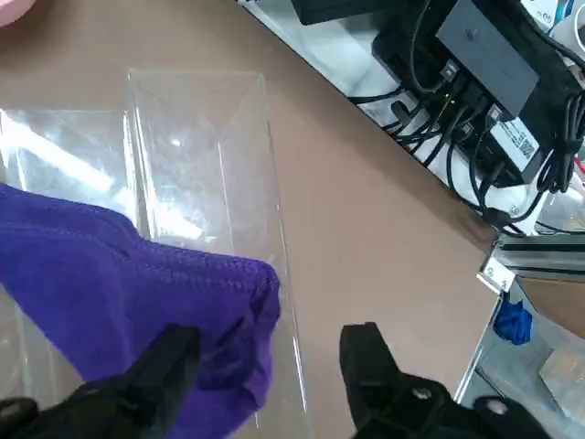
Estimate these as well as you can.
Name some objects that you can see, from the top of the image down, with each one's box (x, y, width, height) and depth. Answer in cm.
- black electronic device: [373, 0, 209, 187]; 39.6 cm
- clear plastic container: [0, 70, 308, 368]; 36.2 cm
- clear plastic container: [536, 173, 49, 60]; 52.3 cm
- purple cloth: [0, 185, 280, 254]; 20.5 cm
- blue crumpled glove: [493, 299, 40, 47]; 169.6 cm

